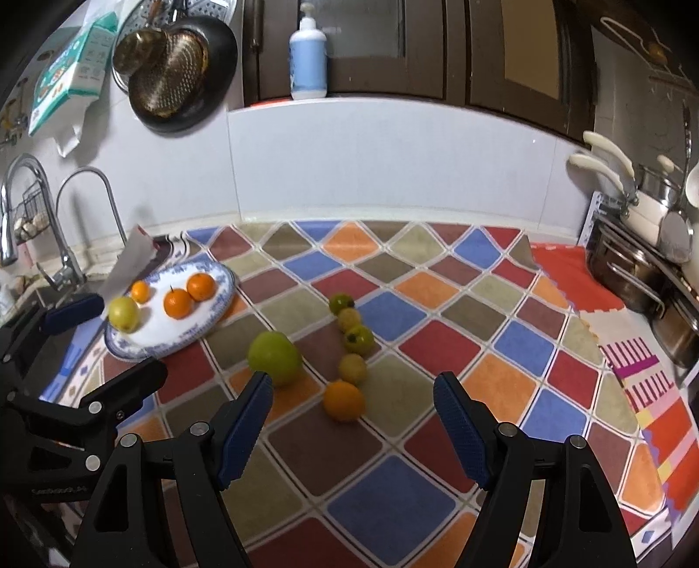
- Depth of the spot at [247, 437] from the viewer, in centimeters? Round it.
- 8 cm
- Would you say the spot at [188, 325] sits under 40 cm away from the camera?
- yep
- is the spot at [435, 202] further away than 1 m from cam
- nope
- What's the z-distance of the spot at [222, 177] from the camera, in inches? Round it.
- 15 in
